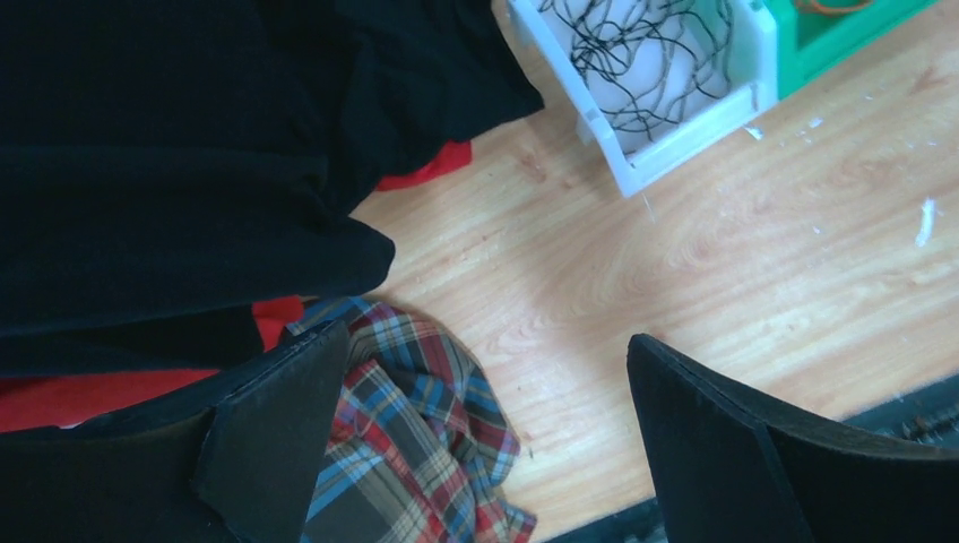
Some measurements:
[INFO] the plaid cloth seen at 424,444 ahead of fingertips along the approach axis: 0.046m.
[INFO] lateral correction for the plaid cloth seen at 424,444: Left.
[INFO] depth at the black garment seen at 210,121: 0.222m.
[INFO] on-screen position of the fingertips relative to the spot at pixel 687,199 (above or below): Below.
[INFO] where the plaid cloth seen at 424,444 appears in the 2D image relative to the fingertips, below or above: Below.
